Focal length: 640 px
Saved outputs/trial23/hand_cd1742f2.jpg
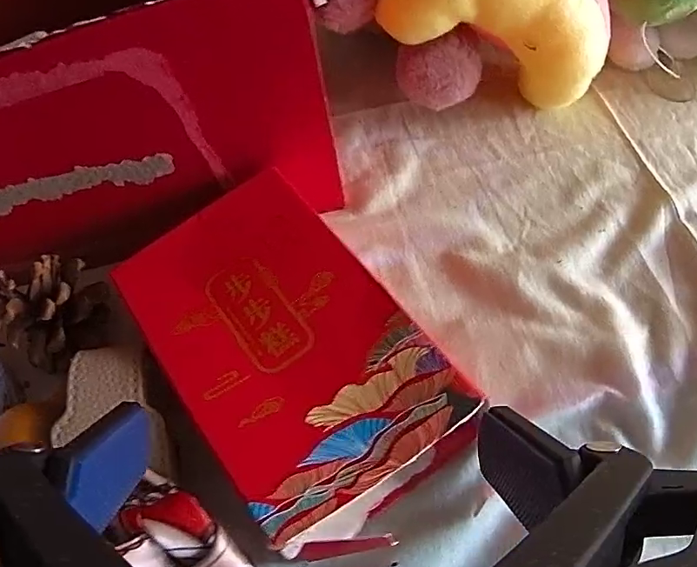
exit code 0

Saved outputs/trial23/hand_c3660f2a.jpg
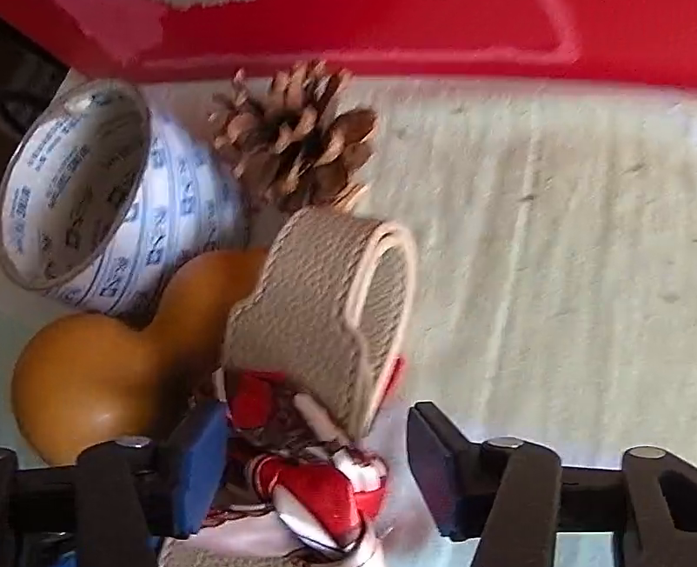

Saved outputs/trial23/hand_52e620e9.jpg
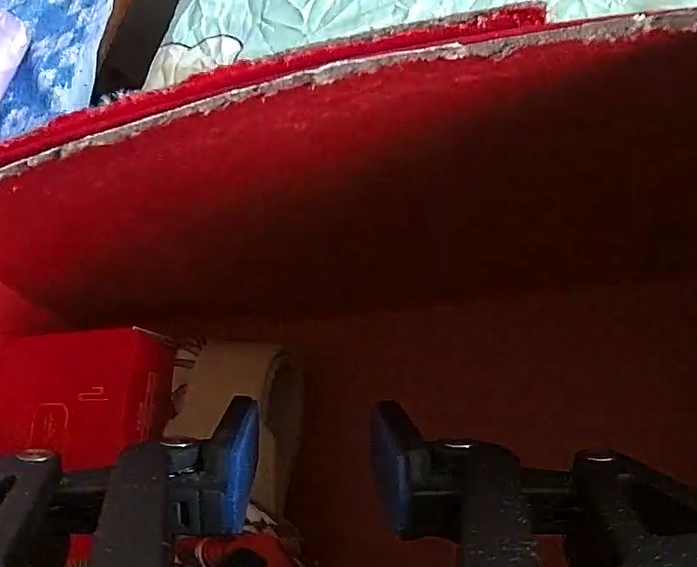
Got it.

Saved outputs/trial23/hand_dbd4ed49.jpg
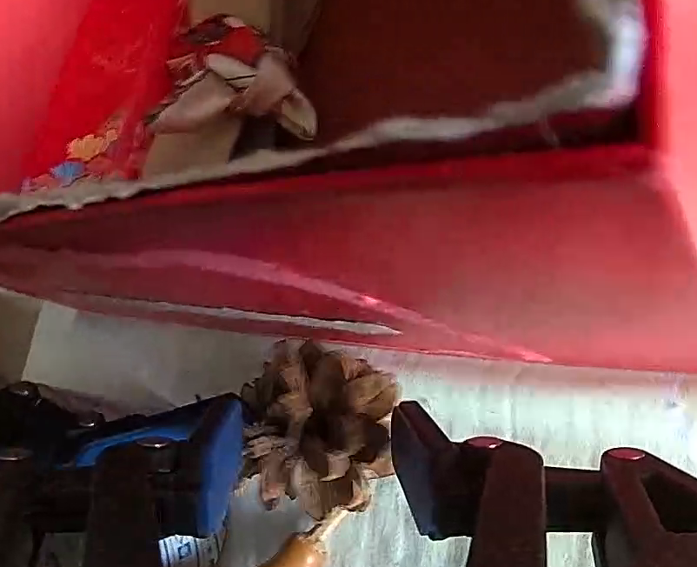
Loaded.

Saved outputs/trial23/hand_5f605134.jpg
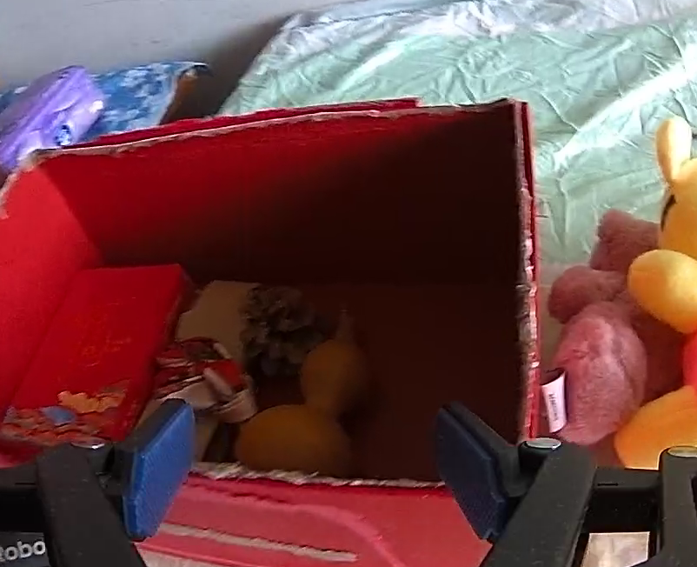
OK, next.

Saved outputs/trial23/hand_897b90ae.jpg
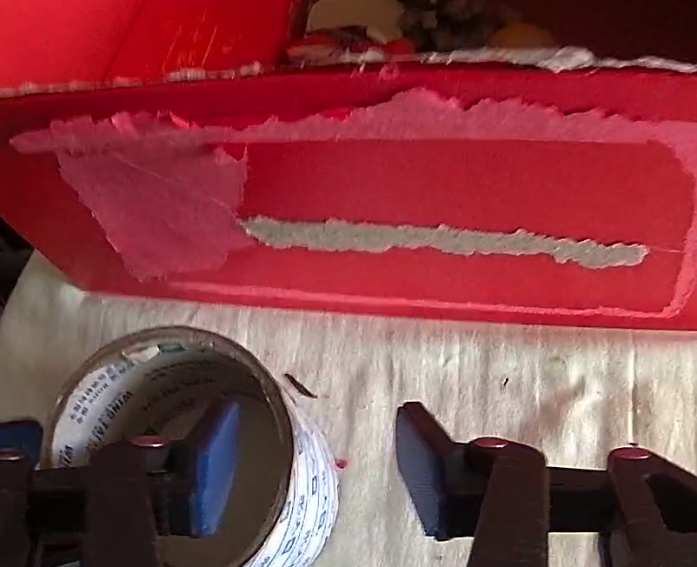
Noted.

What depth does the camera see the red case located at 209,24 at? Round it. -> Approximately 28 cm
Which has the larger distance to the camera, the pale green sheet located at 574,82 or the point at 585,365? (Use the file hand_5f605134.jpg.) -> The pale green sheet located at 574,82
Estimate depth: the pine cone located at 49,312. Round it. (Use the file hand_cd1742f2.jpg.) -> Approximately 23 cm
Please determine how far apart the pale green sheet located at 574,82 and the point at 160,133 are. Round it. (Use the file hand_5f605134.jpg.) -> Approximately 35 cm
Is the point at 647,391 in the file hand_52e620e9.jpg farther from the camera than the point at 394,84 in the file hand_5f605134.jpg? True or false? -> False
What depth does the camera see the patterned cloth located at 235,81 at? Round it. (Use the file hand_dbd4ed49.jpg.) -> Approximately 23 cm
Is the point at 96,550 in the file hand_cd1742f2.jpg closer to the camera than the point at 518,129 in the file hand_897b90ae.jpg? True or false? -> True
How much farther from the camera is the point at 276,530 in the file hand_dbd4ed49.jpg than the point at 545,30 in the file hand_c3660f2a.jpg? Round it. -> 5 cm
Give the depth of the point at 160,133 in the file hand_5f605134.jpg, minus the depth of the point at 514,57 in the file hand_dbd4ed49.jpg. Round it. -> 14 cm
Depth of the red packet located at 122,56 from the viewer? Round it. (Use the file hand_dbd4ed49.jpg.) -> Approximately 28 cm
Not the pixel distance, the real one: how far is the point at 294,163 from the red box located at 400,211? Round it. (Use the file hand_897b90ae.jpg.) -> Approximately 3 cm
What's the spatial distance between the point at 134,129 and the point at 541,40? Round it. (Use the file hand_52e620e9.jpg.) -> Approximately 11 cm
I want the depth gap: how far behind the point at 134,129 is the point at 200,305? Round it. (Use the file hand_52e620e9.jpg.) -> Approximately 11 cm
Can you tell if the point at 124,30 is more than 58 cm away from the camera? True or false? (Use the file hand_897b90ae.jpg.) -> False
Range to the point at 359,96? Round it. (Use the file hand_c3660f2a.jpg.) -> Approximately 23 cm
